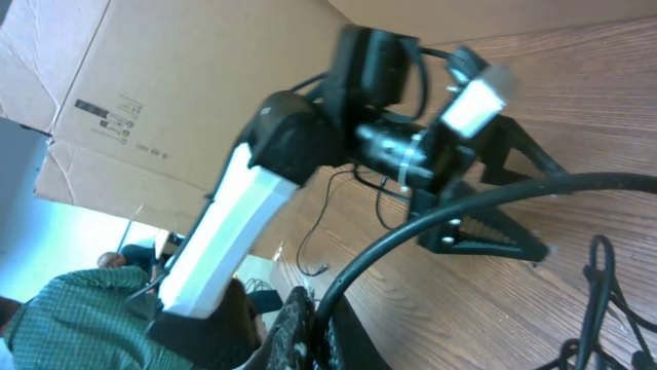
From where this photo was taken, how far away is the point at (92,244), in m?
3.387
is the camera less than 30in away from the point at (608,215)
Yes
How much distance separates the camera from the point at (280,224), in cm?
107.5
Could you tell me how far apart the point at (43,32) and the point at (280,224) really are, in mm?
745
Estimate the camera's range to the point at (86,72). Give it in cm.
76.0
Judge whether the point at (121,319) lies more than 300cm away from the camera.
No
